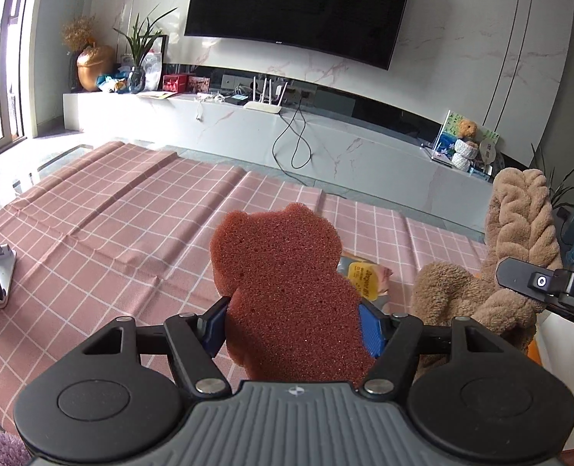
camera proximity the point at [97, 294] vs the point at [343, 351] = The point at [343, 351].
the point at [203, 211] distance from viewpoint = 44.0 centimetres.
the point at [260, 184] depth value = 54.8 centimetres.
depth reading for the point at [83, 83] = 144.9 centimetres.
